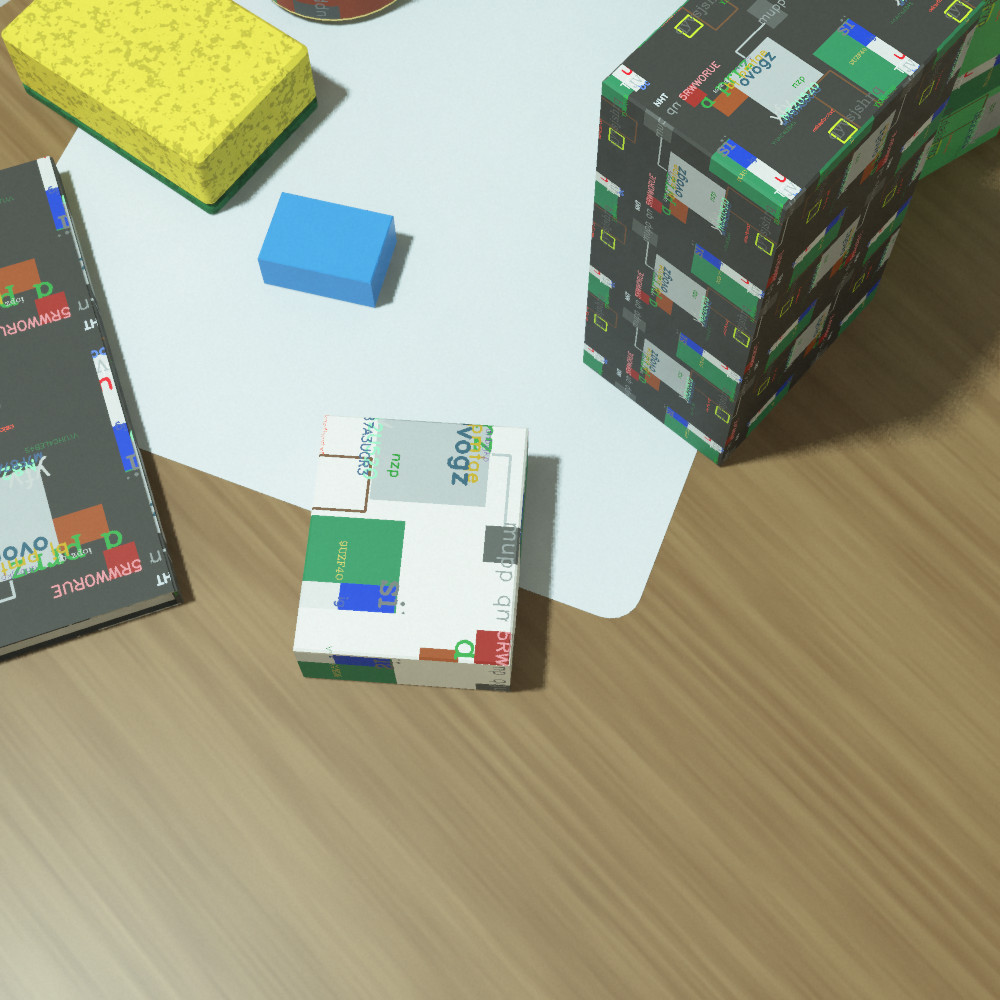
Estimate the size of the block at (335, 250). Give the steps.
Actual size ≈ 4.7 cm
Endpoints: (266, 235), (389, 263)
Size in the image = √((389 − 266)² + (263 − 235)²) = 126 px
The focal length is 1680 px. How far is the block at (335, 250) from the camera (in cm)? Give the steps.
Depth = focal length × actual size ÷ size in the image = 1680 × 4.7 ÷ 126 = 62.7 cm
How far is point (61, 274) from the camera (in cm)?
63.1
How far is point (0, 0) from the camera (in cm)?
184.3
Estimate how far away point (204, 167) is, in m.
0.63
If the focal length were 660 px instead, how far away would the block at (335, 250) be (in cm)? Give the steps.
Depth = focal length × actual size ÷ size in the image = 660 × 4.7 ÷ 126 = 24.6 cm
